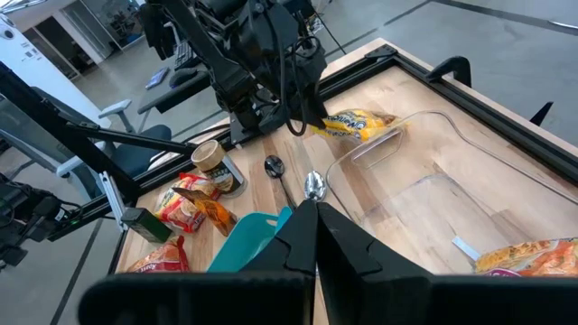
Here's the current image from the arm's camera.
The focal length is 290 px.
The ramen packet located at x=358, y=123, left of the hand or right of it?
Right for the ramen packet located at x=358, y=123.
Along the approach axis only, how far from the fingertips to the ramen packet located at x=358, y=123? Give it in mm. Roughly is fine.
372 millimeters.
